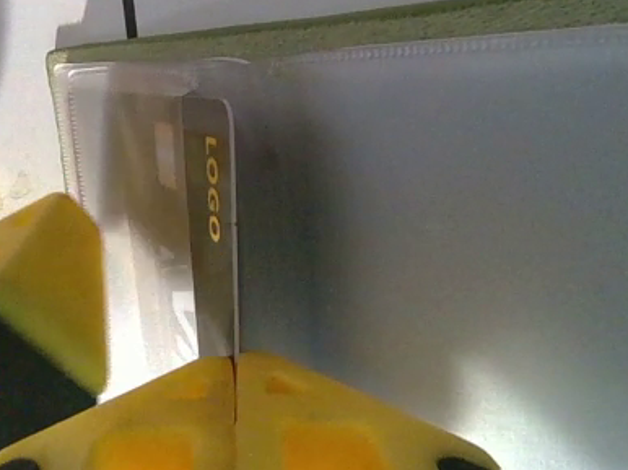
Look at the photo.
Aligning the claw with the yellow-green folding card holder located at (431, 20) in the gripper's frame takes 1.1 inches right and 1.9 inches up.
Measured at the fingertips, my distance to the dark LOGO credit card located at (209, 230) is 1.4 inches.
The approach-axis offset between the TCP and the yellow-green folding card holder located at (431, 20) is 0.8 inches.
